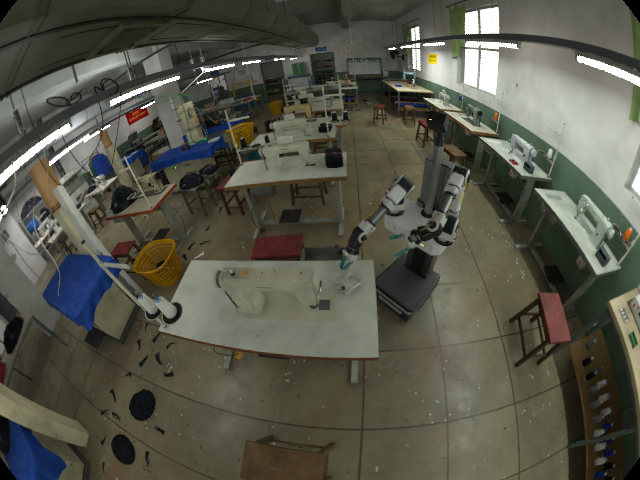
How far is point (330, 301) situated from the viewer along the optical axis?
43.77 inches

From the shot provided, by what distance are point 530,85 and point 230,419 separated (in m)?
4.72

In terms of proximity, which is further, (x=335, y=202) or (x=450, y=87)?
(x=450, y=87)

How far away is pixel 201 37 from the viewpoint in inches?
72.49

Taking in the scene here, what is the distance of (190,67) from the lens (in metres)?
2.07

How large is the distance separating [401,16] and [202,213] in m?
9.75

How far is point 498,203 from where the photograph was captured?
2616 mm

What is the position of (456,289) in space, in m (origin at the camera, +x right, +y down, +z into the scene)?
(1.246, 0.452, 1.844)

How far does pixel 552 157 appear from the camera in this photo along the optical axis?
1620 millimetres

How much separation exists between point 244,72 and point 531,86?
11.43 metres

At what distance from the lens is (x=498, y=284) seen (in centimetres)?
177.6

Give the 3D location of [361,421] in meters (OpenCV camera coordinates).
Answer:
(0.280, 1.223, 1.220)

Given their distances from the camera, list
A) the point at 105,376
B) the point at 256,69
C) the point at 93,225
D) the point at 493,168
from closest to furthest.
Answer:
the point at 105,376
the point at 493,168
the point at 93,225
the point at 256,69

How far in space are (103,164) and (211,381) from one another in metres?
6.39

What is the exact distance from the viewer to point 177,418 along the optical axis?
1.24m

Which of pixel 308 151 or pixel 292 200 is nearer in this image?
pixel 308 151

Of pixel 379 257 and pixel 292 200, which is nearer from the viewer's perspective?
pixel 379 257

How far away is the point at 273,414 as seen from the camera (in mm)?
1311

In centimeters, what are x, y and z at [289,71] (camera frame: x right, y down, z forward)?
(-142.1, -784.8, 882.5)

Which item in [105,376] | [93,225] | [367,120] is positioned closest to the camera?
[105,376]

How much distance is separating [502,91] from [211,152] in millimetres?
4717

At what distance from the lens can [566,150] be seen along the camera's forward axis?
4.464 ft

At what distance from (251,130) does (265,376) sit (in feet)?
14.99
